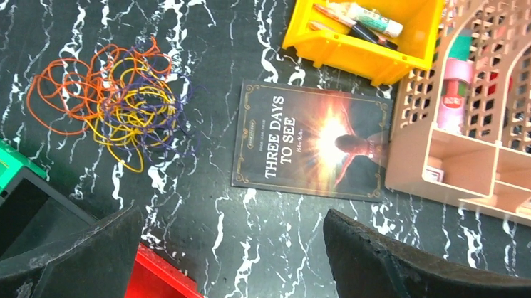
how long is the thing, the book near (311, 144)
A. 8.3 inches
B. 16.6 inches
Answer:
A
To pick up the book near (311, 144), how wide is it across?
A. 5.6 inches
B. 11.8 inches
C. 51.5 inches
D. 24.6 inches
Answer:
A
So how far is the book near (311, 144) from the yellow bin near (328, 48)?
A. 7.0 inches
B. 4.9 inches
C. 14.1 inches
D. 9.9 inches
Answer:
B
